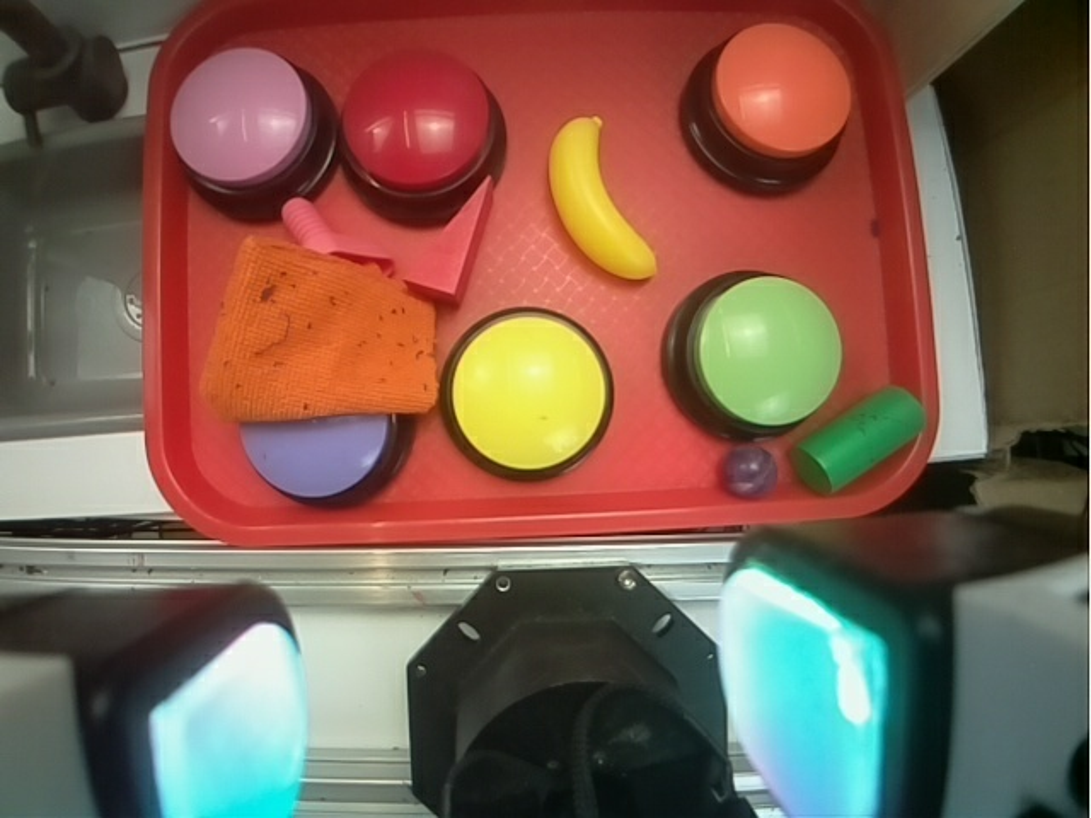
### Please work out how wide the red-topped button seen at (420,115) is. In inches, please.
2.9 inches

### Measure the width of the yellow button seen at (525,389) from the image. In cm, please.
8.0 centimetres

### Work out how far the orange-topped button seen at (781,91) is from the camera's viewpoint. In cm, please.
26.2 centimetres

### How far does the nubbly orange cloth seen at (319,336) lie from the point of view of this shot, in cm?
23.3 centimetres

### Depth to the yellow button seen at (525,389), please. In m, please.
0.260 metres

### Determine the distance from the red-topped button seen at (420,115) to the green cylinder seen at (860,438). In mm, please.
264 millimetres

